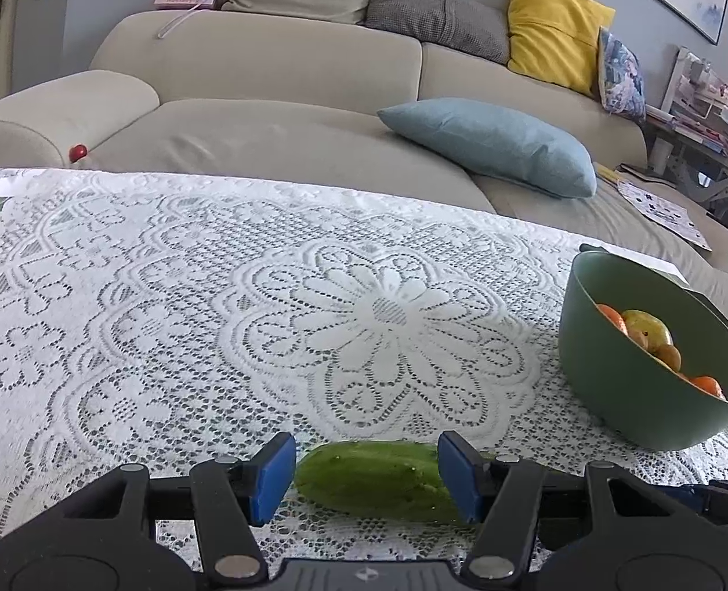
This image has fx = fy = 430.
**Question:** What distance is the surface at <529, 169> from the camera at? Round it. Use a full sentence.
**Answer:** The surface at <529, 169> is at a depth of 77 centimetres.

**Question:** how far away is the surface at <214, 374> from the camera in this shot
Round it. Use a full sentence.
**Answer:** The camera sees the surface at <214, 374> at a depth of 25 centimetres.

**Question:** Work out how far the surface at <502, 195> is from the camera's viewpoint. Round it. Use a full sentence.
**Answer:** The depth of the surface at <502, 195> is 78 centimetres.

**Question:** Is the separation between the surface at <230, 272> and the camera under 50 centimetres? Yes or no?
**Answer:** yes

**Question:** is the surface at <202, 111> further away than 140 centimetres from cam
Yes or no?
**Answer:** no

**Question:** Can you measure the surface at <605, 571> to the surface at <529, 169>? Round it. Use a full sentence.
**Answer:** A string stretched from the surface at <605, 571> to the surface at <529, 169> would measure 82 centimetres.

